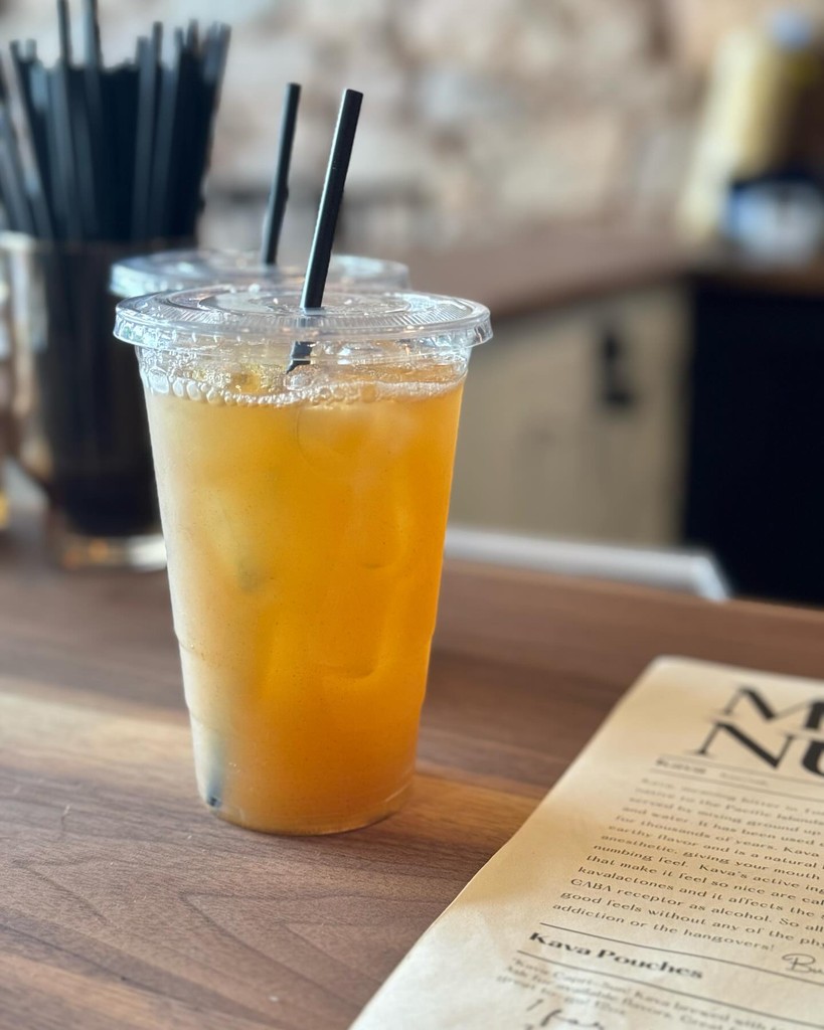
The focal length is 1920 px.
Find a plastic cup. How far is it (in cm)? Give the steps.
Location: (305, 533)
Edges: (297, 295), (305, 830)
Size in pixels = sqrt((305 - 297)^2 + (830 - 295)^2) = 535 px
Real size: about 14.6 cm
Distance from the camera = focal length * real size / size in pixels = 1920 * 14.6 / 535 = 52.4 cm
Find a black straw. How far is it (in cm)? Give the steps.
Location: (328, 217)
Edges: (295, 368), (354, 90)
Size in pixels = sqrt((354 - 295)^2 + (368 - 90)^2) = 284 px
Real size: about 7.7 cm
Distance from the camera = focal length * real size / size in pixels = 1920 * 7.7 / 284 = 52.1 cm
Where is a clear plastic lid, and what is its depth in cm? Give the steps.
Location: (291, 325)
Edges: (118, 322), (488, 325)
Size in pixels = sqrt((488 - 118)^2 + (325 - 322)^2) = 370 px
Real size: about 10.0 cm
Distance from the camera = focal length * real size / size in pixels = 1920 * 10.0 / 370 = 51.9 cm
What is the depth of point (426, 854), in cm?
52.5
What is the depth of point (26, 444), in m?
0.778
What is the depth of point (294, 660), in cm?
52.4
